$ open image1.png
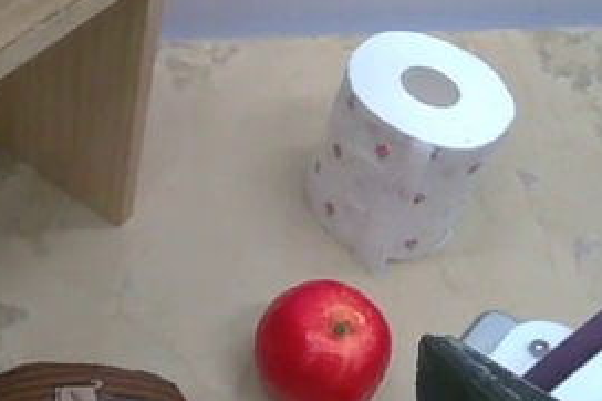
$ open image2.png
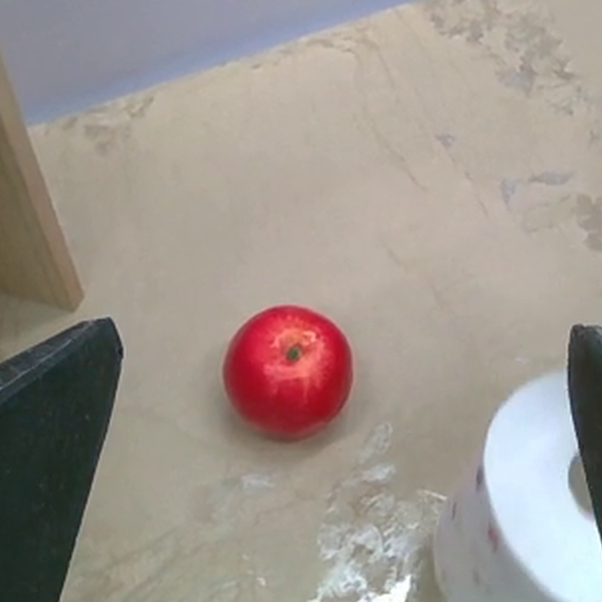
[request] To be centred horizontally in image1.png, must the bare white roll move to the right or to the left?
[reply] left
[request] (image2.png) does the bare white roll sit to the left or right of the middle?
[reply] right
